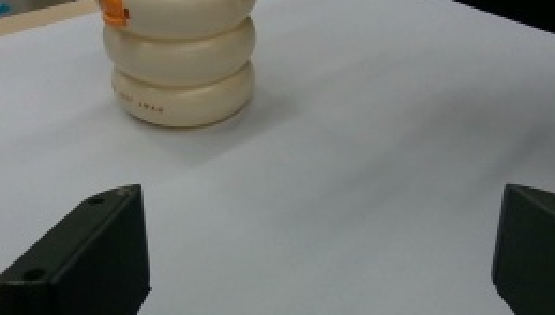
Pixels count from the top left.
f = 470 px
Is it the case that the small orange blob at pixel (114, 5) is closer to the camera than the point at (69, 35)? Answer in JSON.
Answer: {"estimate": true}
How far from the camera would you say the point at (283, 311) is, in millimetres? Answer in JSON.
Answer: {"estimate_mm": 214}
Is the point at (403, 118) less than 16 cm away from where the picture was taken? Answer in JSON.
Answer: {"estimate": false}
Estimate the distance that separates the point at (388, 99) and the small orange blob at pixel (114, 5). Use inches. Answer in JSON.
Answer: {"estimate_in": 8.4}
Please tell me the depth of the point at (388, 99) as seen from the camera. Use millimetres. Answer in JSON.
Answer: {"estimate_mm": 374}
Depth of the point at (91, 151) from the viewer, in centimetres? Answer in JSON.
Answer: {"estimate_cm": 30.1}
